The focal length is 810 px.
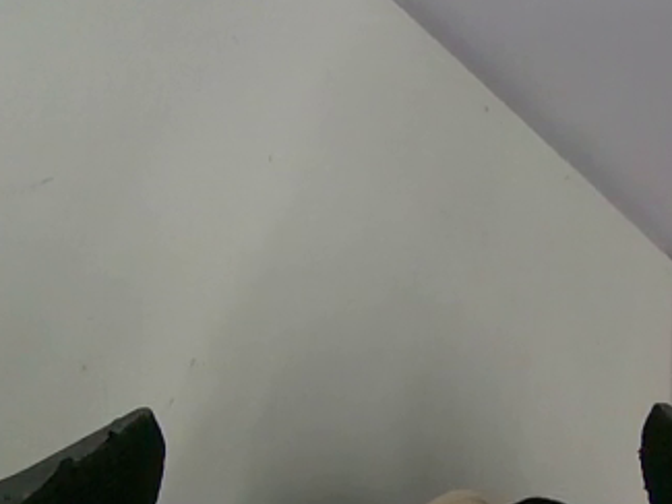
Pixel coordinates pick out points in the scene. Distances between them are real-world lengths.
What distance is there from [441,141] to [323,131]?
11.9 centimetres

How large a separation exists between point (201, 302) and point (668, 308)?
20.15 inches

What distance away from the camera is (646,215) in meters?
0.783

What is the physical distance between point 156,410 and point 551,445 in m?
0.308

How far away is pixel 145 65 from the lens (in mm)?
486

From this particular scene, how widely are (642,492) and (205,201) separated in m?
0.416

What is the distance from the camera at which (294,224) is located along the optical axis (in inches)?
20.04

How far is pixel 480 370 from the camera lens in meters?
0.560

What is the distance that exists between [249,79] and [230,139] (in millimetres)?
52

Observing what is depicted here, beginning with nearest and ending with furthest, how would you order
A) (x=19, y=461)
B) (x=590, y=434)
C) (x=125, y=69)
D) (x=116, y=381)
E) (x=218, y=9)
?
(x=19, y=461)
(x=116, y=381)
(x=125, y=69)
(x=218, y=9)
(x=590, y=434)

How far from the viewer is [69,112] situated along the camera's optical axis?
1.454 ft

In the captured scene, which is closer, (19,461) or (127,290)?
(19,461)

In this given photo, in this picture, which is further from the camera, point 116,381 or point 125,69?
point 125,69

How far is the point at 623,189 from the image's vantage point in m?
0.765

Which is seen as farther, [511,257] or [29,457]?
[511,257]

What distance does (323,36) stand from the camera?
0.599 metres

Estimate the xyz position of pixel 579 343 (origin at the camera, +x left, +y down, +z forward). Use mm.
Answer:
(-198, 75, 649)

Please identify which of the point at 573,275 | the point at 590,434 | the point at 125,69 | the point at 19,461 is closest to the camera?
the point at 19,461

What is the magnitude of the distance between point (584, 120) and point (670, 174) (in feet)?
0.330

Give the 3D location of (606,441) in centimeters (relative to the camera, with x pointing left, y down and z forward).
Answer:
(-21.4, 15.0, 62.0)

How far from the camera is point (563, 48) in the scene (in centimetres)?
66.7

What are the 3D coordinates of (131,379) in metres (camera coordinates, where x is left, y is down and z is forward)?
(0.101, 0.062, 0.401)

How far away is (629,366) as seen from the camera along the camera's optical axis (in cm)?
68.4
